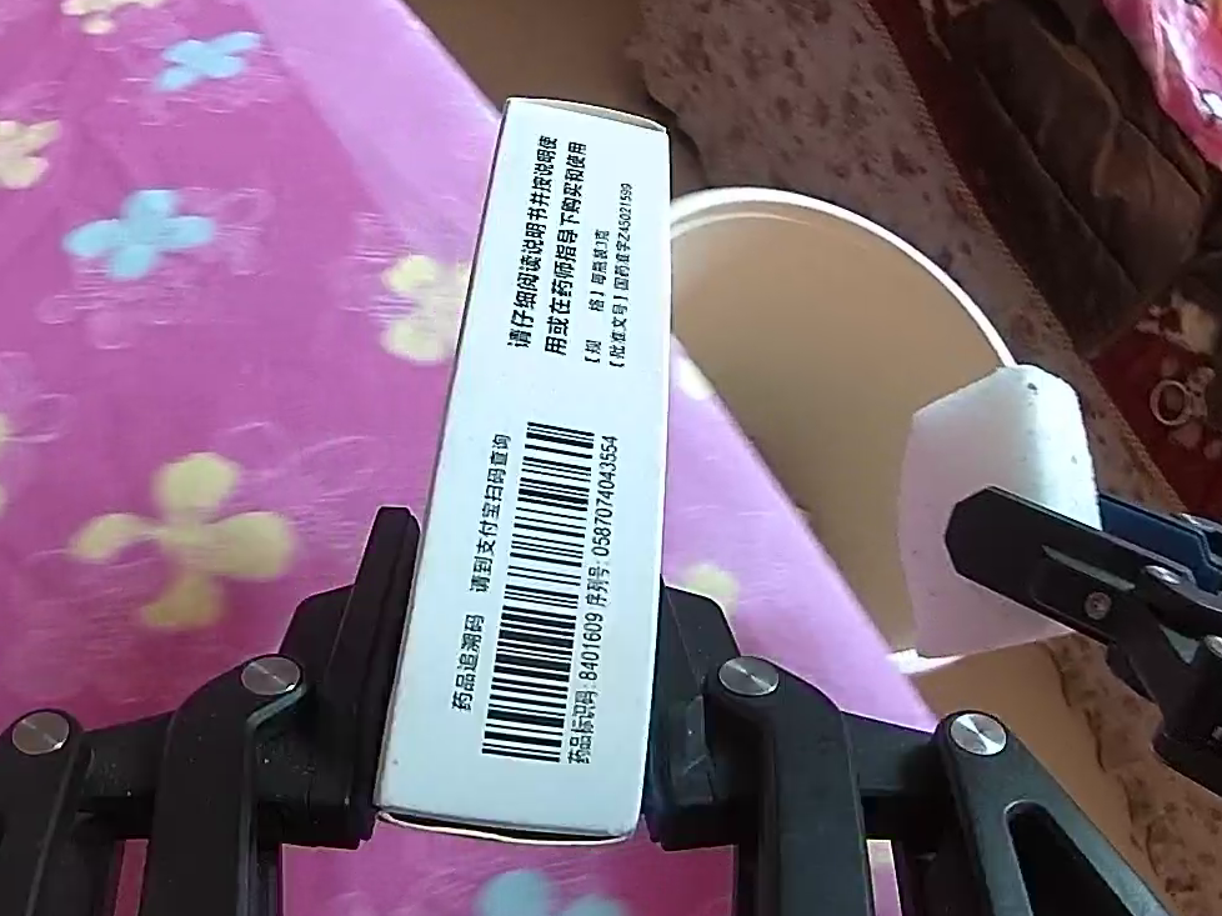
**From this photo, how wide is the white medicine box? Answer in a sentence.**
Measured across, the white medicine box comes to 2.6 cm.

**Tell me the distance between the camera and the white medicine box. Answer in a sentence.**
The depth at the white medicine box is 8.6 cm.

